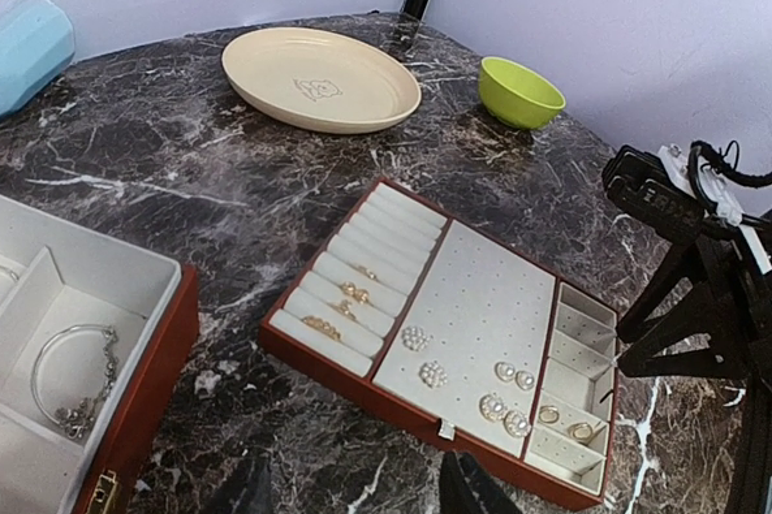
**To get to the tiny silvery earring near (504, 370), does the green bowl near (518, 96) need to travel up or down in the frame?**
down

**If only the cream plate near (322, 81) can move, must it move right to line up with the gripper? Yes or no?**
Yes.

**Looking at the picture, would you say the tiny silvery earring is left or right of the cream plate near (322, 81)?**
right

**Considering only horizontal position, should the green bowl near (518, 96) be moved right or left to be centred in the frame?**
left

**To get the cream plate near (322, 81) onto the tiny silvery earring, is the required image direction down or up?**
down

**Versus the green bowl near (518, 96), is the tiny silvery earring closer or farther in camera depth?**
closer

